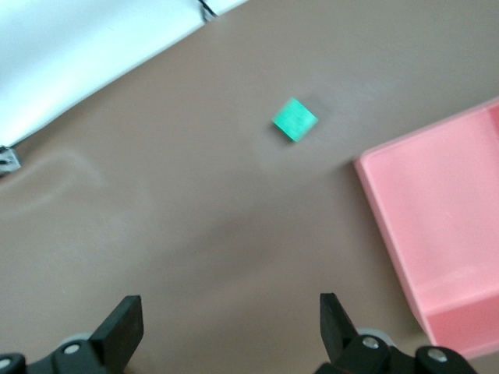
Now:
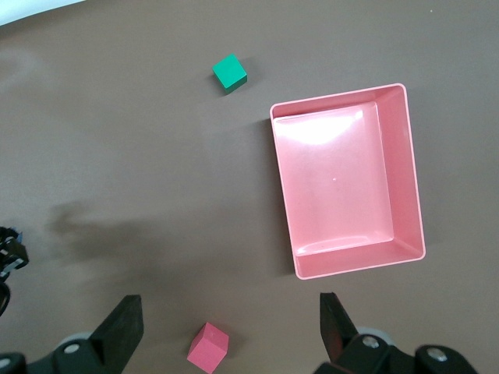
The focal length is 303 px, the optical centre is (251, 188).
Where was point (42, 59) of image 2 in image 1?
[86, 154]
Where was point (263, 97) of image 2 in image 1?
[339, 136]
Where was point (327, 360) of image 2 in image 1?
on the gripper
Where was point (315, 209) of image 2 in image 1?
[432, 257]
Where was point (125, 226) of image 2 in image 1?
[211, 314]
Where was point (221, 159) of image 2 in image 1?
[303, 220]
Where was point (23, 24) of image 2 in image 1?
[60, 123]
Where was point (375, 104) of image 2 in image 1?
[487, 110]
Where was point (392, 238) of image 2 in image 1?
out of view
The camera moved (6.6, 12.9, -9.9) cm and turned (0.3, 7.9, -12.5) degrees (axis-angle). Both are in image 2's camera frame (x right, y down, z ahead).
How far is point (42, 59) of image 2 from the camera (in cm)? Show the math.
Match in image 1: (86, 154)
Lens distortion: small
Corrected for the turn = (86, 154) rotated by (-0.3, -7.9, 12.5) degrees = (40, 110)
Disparity in y = 110 - 59 = 51 px
Pixels from centre = 110 - 188 = -78 px
Depth = (focal length * move down - pixels from centre * move ahead) / disparity = (303 * 12.9 - (-78) * (-9.9)) / 51 = (3908.7 - 772.2) / 51 = 3136.5 / 51 = 61.5 cm
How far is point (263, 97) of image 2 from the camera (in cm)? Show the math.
Match in image 1: (339, 136)
Lens distortion: small
Corrected for the turn = (339, 136) rotated by (-0.3, -7.9, 12.5) degrees = (304, 154)
Disparity in y = 154 - 97 = 57 px
Pixels from centre = 154 - 188 = -34 px
Depth = (focal length * move down - pixels from centre * move ahead) / disparity = (303 * 12.9 - (-34) * (-9.9)) / 57 = (3908.7 - 336.6) / 57 = 3572.1 / 57 = 62.7 cm
